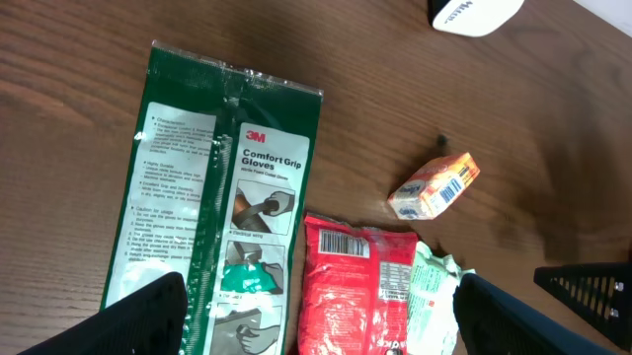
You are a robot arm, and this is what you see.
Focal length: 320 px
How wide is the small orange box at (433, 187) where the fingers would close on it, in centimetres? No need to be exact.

4 cm

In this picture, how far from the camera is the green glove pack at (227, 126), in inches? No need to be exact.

10 in

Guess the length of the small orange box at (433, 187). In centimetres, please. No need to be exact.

9 cm

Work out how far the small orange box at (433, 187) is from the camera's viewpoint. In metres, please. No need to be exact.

0.28 m

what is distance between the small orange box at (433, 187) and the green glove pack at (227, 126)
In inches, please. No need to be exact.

7 in

